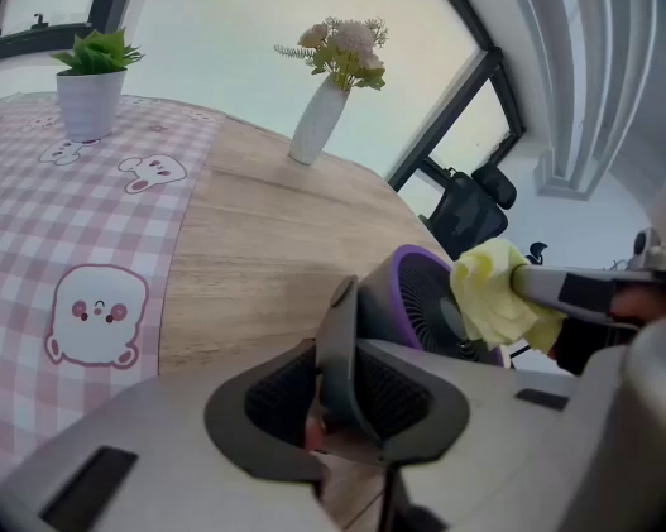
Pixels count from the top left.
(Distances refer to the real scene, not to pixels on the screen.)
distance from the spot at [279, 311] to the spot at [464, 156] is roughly 176.9 cm
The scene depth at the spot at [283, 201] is 26.2 cm.
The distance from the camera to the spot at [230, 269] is 15.9 cm.
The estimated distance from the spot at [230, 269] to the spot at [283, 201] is 14.4 cm.
